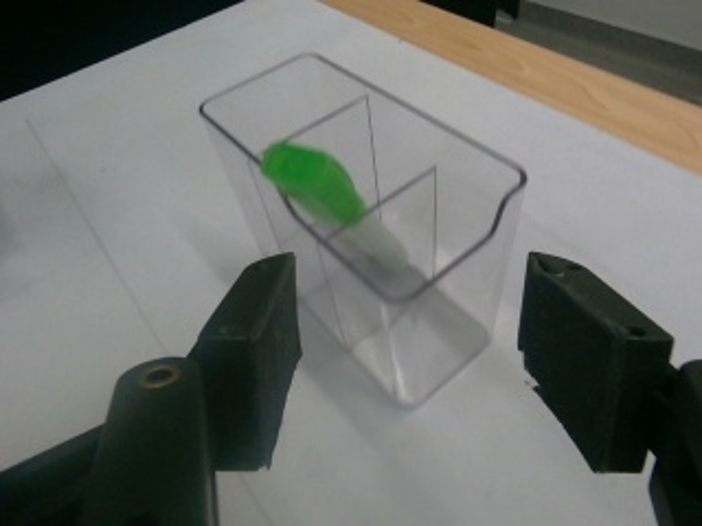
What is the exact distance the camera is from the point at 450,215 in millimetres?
202

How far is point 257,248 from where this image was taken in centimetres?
26.9

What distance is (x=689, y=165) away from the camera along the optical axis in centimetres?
30.6

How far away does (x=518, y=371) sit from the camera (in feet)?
0.711

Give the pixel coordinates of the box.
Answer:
(365, 220)

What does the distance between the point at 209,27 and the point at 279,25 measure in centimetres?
7.4

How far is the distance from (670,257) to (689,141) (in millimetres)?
131

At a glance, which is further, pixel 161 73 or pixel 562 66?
pixel 161 73

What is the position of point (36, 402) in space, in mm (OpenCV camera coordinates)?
(-156, 69, 241)

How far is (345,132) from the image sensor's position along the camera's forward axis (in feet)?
0.673

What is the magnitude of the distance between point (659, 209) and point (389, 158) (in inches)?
6.66

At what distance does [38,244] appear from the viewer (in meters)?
0.311

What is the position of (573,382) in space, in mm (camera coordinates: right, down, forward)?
(39, 21, 83)

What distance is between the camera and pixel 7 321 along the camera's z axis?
0.902 feet

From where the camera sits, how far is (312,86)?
0.731 ft

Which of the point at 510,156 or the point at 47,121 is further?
the point at 47,121

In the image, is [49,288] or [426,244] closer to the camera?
[426,244]

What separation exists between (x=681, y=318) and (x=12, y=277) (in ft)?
1.223
